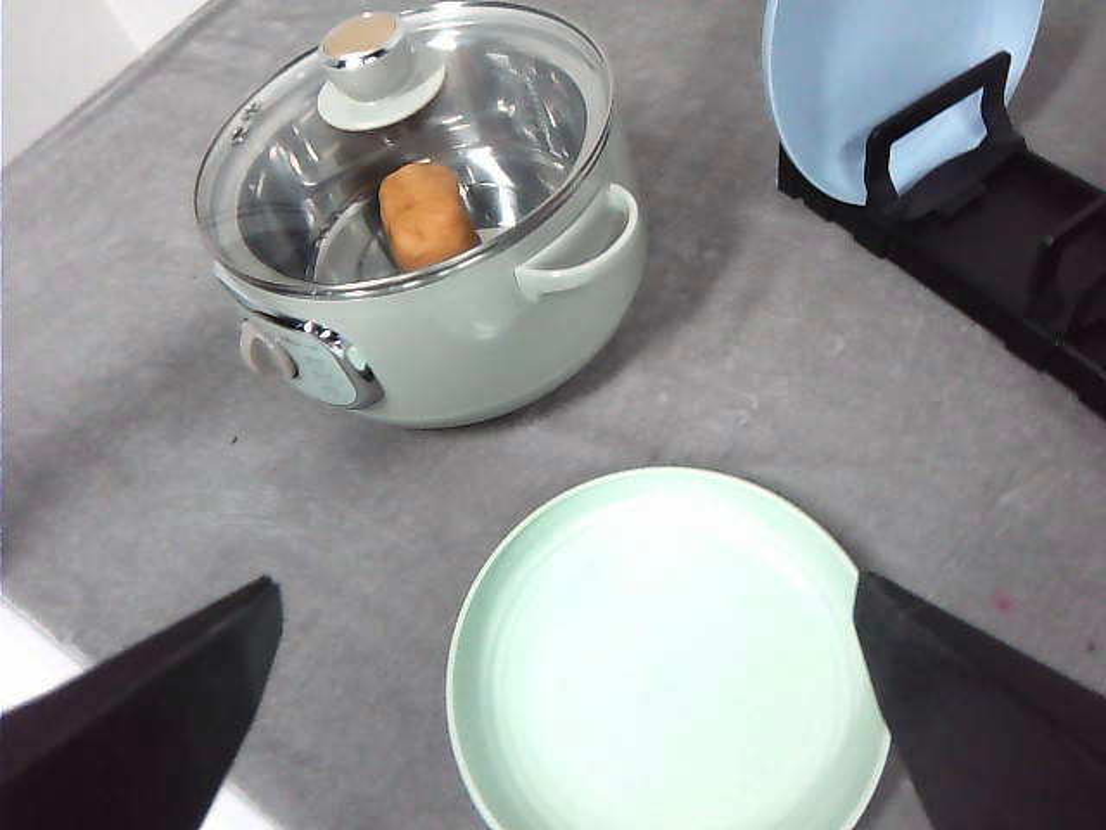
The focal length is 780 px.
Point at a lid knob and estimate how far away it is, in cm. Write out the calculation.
Location: (382, 78)
Edge pixels: (325, 70), (443, 70)
Apparent span = 443 - 325 = 118 px
Actual span ≈ 5.9 cm
Distance = focal length × actual span / apparent span = 780 × 5.9 / 118 = 39.0 cm
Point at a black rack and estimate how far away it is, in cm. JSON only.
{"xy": [999, 229], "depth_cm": 47.8}
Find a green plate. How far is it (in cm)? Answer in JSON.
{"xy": [659, 673], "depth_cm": 37.2}
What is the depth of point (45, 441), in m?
0.553
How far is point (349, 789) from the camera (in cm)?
37.8
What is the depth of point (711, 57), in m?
0.644
